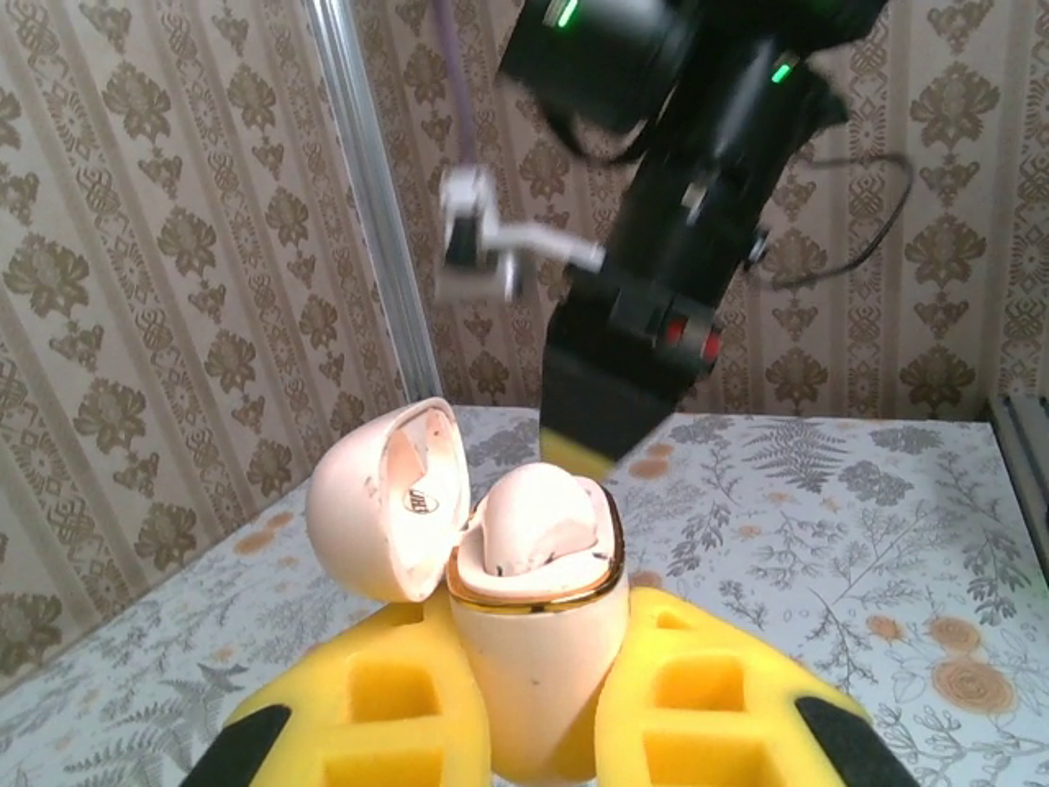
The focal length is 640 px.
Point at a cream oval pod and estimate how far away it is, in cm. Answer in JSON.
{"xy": [536, 577], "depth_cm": 7.1}
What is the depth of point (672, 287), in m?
0.254
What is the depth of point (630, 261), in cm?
25.8
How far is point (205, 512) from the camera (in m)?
0.692
